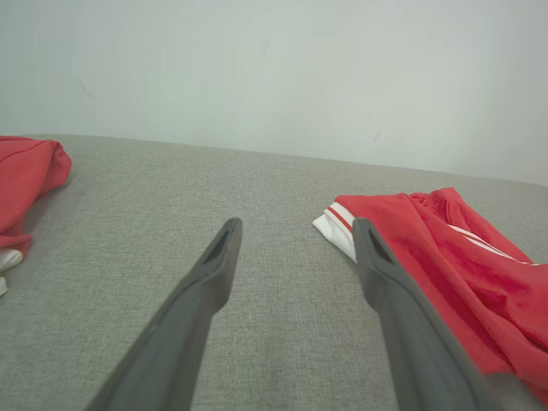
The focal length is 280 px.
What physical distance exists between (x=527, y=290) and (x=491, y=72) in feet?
1.743

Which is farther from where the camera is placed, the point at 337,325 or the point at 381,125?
the point at 381,125

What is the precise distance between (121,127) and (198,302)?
1.809ft

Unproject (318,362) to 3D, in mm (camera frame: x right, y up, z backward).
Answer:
(26, -94, -167)

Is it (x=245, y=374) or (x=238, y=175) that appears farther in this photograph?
(x=238, y=175)

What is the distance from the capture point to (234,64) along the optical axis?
0.481m

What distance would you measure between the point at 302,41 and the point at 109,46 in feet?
1.039

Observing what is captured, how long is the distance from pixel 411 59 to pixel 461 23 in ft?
0.342

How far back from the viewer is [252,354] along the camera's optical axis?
0.547ft

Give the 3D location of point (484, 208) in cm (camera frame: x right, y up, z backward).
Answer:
(28.1, -0.5, -35.2)

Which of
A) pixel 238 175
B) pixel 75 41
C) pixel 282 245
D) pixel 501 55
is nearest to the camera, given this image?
pixel 282 245

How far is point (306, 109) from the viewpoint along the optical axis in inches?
20.92

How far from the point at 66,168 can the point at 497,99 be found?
29.33 inches

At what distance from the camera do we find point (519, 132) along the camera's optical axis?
0.589 m

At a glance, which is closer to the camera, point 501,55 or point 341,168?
point 341,168

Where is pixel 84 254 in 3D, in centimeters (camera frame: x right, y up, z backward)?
(-13.7, -3.5, -20.9)

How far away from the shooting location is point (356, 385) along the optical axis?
0.160 metres

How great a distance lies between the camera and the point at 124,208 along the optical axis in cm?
25.3

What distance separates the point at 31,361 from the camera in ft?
0.499

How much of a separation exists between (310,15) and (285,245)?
0.409 meters

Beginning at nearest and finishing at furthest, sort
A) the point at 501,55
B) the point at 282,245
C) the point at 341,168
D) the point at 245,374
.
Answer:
the point at 245,374, the point at 282,245, the point at 341,168, the point at 501,55

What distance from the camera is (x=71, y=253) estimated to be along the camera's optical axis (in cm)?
20.8

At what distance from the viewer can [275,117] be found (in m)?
0.537
